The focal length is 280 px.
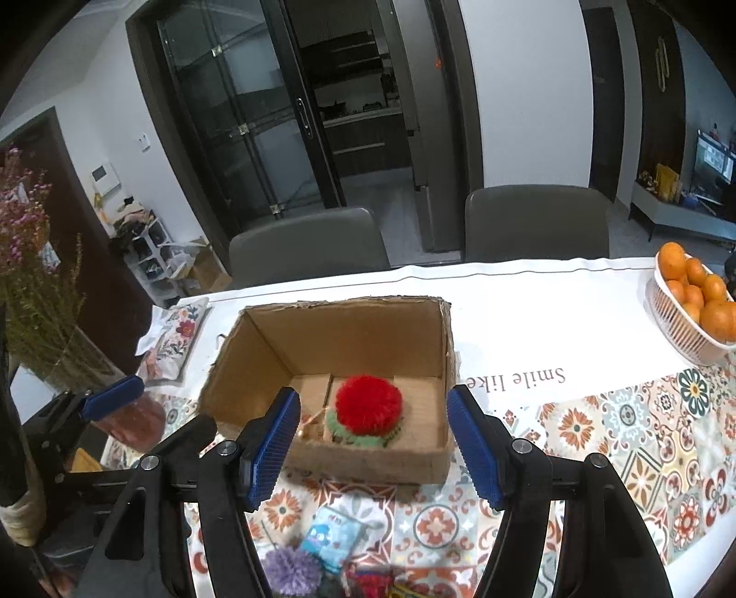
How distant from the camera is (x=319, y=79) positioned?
2398 millimetres

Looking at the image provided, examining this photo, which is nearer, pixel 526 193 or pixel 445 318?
pixel 445 318

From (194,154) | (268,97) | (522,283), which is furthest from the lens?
(194,154)

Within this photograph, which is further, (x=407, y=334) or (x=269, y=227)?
(x=269, y=227)

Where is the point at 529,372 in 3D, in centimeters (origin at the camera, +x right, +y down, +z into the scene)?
(21.5, 7.6, 34.1)

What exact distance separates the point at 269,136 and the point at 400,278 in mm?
1189

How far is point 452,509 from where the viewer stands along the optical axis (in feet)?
0.819

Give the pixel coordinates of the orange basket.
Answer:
(690, 331)

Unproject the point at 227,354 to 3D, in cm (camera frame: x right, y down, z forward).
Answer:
(-15.8, 4.1, 27.9)

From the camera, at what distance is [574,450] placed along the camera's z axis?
251 mm

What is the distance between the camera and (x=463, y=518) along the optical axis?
23.9 centimetres

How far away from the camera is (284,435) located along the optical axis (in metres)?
0.096

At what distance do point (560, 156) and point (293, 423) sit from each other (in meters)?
1.469

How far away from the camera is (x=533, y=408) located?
12.04 inches

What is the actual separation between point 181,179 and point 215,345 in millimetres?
1311

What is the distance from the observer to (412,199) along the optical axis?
2.422 metres

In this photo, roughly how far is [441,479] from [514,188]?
0.546 metres

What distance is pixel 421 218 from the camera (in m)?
1.617
